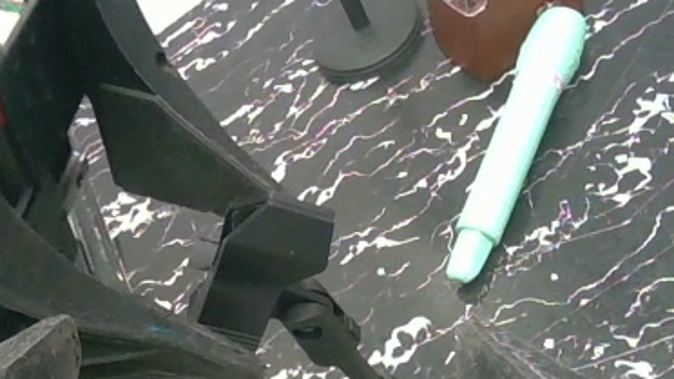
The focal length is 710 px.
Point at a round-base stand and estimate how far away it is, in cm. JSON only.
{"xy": [352, 57], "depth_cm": 66.6}
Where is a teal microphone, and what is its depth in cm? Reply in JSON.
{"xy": [549, 53], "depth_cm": 53.3}
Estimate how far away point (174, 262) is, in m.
0.653
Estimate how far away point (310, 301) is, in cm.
27.6
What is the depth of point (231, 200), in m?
0.265
